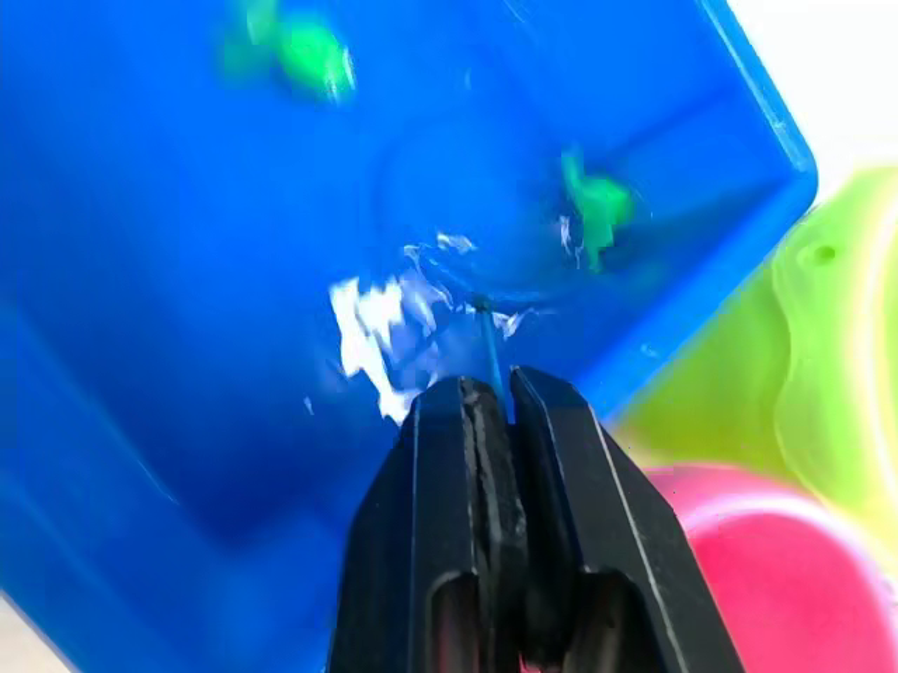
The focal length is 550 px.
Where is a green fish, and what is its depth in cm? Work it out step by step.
Location: (604, 204)
Edge pixels: (579, 212), (631, 197)
Span in the image = √((631 − 579)² + (212 − 197)²) = 54 px
True span ≈ 2.0 cm
Distance = focal length × true span / span in the image = 550 × 2.0 / 54 = 20.4 cm
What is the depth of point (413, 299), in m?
0.17
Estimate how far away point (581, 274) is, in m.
0.20
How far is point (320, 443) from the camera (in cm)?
15.6
